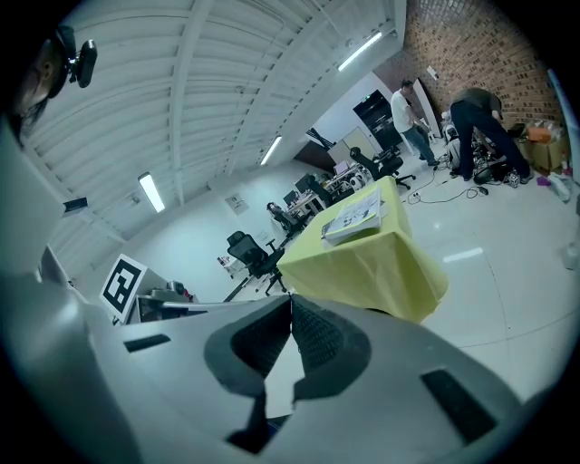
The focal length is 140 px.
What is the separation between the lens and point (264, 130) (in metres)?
3.27

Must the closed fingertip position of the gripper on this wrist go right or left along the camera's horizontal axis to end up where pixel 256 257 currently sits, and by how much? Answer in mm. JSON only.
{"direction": "left", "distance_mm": 587}

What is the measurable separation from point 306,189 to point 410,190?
8.658ft

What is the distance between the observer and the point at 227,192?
373.3 cm

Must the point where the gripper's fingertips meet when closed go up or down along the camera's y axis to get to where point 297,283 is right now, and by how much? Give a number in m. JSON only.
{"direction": "down", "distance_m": 0.247}

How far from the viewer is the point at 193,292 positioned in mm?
2643

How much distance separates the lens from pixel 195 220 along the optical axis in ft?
10.22

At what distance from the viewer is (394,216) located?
13.98 inches

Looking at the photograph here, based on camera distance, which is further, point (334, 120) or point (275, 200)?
point (334, 120)

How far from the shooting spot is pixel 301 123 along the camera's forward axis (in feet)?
12.26

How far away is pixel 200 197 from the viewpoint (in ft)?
10.93

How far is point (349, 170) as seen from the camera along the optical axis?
2.52 m

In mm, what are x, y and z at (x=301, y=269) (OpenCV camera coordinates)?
(52, 188, 633)

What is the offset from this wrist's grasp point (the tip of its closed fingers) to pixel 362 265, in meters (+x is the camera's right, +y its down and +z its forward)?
(0.246, 0.063, 0.308)

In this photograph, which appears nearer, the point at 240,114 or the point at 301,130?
the point at 240,114

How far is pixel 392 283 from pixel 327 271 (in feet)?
0.81

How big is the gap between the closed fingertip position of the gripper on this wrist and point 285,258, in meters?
0.64

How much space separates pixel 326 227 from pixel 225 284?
11.012ft

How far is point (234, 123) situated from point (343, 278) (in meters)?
3.26

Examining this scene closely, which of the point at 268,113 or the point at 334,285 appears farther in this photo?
the point at 268,113

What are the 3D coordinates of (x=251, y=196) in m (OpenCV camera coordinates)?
(-1.206, -1.046, 4.110)

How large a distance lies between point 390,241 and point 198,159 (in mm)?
3469

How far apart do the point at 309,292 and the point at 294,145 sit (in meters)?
5.34

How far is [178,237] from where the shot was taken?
9.176ft

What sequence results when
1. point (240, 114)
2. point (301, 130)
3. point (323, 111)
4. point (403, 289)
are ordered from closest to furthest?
point (403, 289), point (240, 114), point (323, 111), point (301, 130)

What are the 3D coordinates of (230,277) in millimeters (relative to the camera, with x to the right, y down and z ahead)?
(-1501, 1207, 3192)

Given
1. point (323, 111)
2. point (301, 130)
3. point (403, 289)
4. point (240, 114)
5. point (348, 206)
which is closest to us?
point (403, 289)
